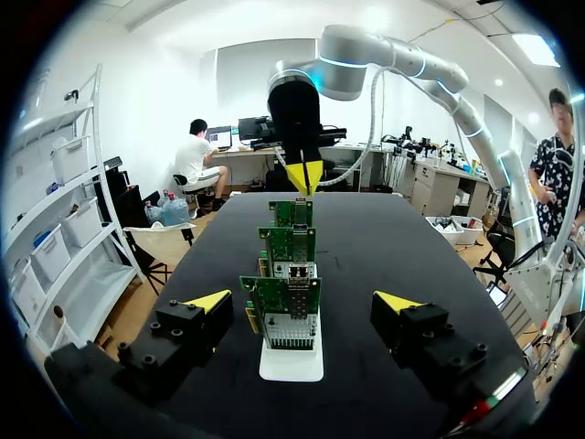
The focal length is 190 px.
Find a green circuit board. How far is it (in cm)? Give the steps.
Pixel: (289, 212)
Edges: (274, 213), (312, 213)
Size in pixels = 312 - 274 = 38 px
True size ≈ 5.5 cm
Depth = focal length * true size / size in pixels = 190 * 5.5 / 38 = 27.5 cm
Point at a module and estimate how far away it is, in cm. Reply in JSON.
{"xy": [285, 293], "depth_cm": 14.9}
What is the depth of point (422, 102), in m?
2.244
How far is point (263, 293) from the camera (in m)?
0.151
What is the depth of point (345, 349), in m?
0.218
